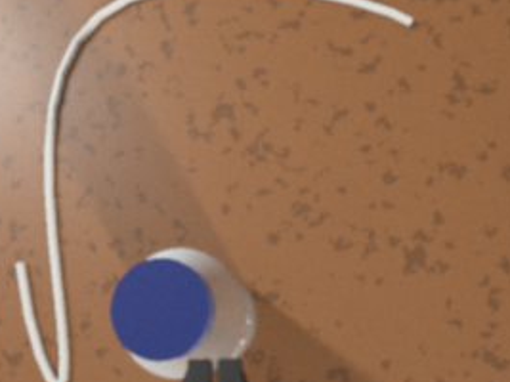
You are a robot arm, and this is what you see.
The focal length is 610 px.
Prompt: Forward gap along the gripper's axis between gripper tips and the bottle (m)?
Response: 0.042

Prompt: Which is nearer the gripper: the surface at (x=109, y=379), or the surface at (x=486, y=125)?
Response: surface at (x=109, y=379)

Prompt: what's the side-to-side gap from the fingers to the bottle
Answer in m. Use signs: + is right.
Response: -0.009

